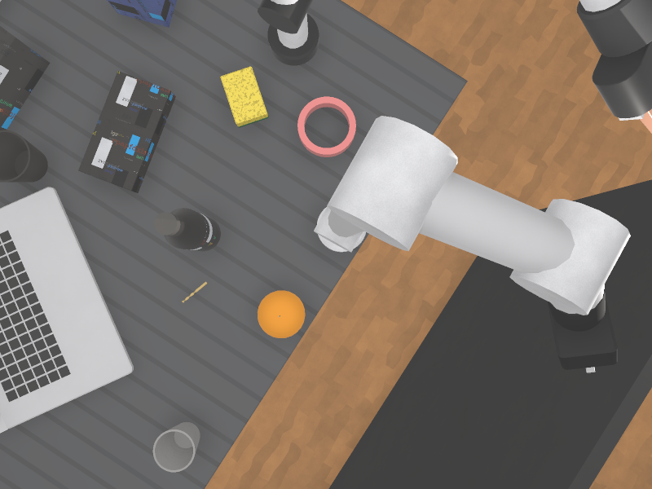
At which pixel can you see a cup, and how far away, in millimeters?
[18, 159], 985 millimeters

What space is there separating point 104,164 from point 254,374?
428 mm

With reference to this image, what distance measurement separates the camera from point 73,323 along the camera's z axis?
0.967 m

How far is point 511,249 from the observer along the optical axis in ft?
1.329

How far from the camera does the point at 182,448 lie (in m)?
0.964

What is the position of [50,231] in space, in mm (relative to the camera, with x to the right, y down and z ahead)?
(-462, -23, 972)

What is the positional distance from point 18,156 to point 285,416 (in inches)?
43.30

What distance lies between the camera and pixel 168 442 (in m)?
0.942

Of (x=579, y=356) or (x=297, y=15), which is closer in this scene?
(x=579, y=356)

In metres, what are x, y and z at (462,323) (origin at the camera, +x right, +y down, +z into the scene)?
(0.349, 0.201, 1.480)

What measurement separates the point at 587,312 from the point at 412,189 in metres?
0.176

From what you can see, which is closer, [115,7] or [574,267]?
[574,267]

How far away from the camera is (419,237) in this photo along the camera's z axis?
177.9 centimetres

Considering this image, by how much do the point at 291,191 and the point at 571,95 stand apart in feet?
3.972

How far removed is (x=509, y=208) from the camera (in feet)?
1.315

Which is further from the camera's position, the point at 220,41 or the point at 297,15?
the point at 220,41

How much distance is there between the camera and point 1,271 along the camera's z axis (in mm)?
970

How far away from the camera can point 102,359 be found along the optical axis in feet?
3.163
